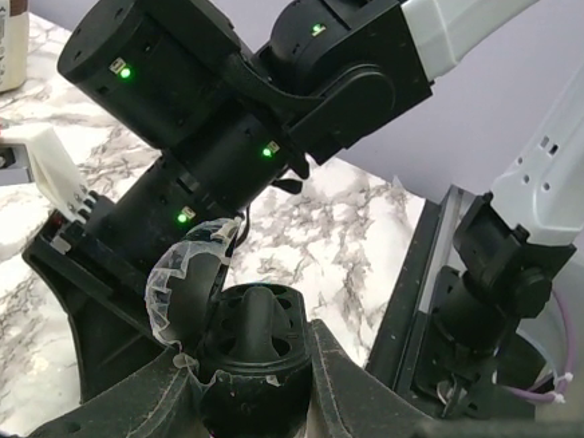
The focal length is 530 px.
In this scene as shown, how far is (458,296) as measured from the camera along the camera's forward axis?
488 millimetres

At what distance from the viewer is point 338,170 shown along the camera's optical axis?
2.356 ft

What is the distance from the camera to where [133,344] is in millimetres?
306

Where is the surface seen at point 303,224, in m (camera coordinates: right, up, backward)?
(0.013, -0.007, -0.591)

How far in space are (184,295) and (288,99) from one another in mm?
178

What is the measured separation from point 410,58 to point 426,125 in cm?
49.4

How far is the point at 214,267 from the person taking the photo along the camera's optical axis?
102 mm

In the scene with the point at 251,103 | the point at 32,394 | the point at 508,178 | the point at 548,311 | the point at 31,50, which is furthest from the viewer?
the point at 31,50

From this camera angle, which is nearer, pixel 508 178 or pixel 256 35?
pixel 508 178

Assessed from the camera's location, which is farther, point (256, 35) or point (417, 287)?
point (256, 35)

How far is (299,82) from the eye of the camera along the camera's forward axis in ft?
0.870

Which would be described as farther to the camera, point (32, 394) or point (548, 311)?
point (548, 311)

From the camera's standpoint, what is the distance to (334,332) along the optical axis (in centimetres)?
47.1

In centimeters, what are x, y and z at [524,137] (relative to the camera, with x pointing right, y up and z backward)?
(30.5, 10.7, -70.4)

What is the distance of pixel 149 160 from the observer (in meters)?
0.599

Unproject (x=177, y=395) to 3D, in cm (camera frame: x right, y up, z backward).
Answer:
(-2.0, -3.1, -9.0)

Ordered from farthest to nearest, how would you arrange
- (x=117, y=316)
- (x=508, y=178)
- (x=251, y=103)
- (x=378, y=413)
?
(x=508, y=178) → (x=117, y=316) → (x=251, y=103) → (x=378, y=413)

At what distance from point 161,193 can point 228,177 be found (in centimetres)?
3.7

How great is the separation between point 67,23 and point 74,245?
0.720 metres

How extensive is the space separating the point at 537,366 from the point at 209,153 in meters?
0.421

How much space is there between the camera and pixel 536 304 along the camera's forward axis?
430 millimetres

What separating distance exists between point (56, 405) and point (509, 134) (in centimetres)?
62.7

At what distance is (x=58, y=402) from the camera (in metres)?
0.338
